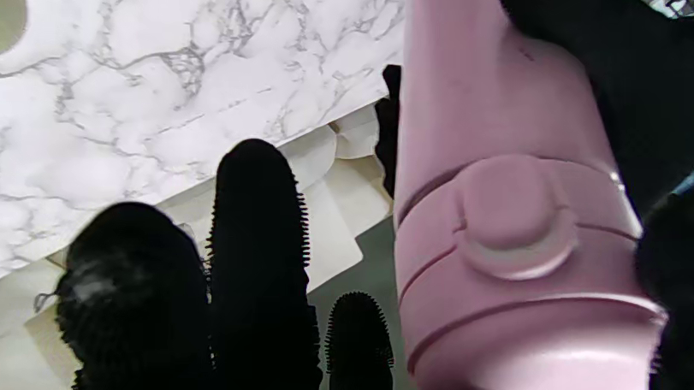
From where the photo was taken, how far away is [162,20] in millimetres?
276

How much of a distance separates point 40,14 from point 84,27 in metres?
0.023

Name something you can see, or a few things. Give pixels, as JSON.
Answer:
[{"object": "lid", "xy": [527, 288]}]

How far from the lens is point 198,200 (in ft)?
2.169

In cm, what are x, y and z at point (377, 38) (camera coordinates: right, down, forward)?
(3.2, -15.8, 48.5)

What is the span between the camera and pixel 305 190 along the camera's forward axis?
0.752 m

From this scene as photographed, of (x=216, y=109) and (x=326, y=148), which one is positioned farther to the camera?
(x=326, y=148)

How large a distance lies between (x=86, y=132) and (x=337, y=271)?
1.539 ft

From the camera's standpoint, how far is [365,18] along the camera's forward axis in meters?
0.430

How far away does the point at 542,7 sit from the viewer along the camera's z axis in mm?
126

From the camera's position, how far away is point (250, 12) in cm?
32.1

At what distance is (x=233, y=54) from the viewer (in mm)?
350

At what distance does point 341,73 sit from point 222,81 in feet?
0.546

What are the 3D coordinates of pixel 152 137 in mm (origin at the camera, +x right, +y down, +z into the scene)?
(-152, -45, 382)

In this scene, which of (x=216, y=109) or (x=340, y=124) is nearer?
(x=216, y=109)

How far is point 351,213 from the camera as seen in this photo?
0.779m

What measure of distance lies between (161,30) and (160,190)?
0.730 ft

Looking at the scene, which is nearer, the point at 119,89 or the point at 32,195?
the point at 119,89
